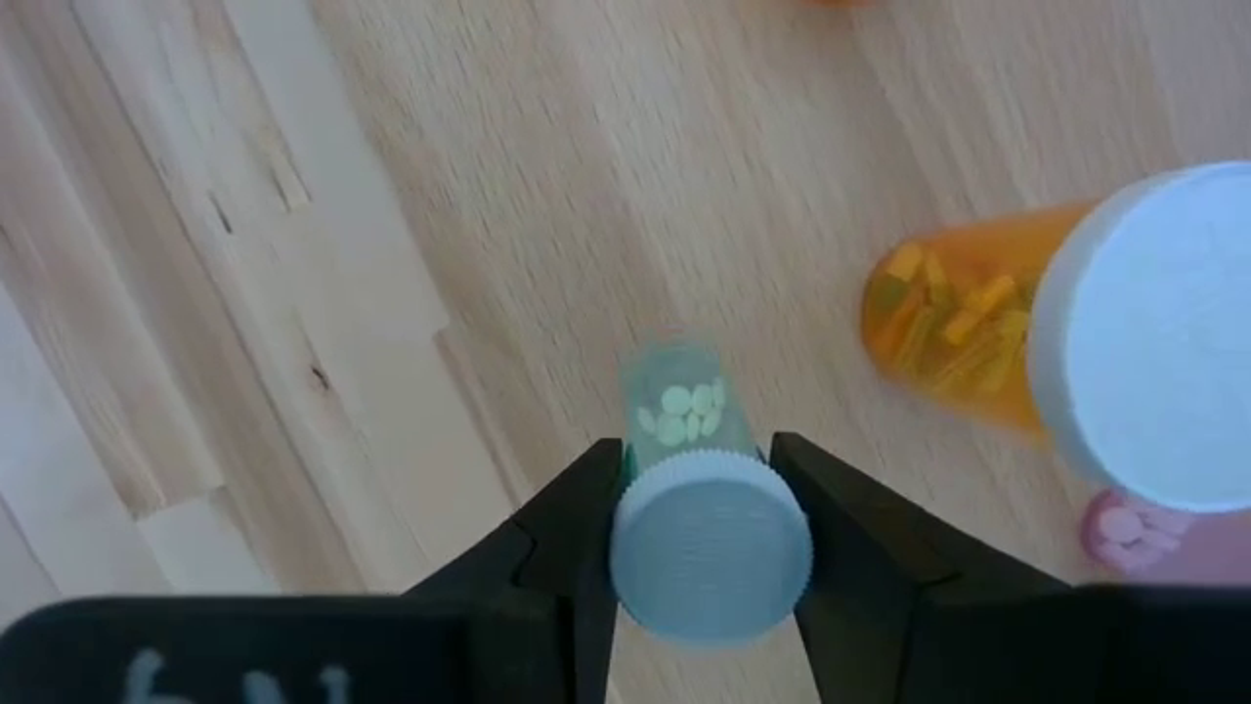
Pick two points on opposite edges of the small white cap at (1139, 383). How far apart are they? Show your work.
Real size ≈ 3.8 cm
Endpoints: (1139, 184), (1139, 495)
Size in the image = 495 - 184 = 311 px
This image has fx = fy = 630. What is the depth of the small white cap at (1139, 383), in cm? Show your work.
Depth = focal length * real size / size in the image = 630 * 3.8 / 311 = 7.7 cm
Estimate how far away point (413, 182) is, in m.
0.128
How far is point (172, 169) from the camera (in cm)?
26.0
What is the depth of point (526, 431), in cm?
13.6
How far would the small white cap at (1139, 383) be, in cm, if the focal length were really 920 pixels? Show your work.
Depth = focal length * real size / size in the image = 920 * 3.8 / 311 = 11.2 cm
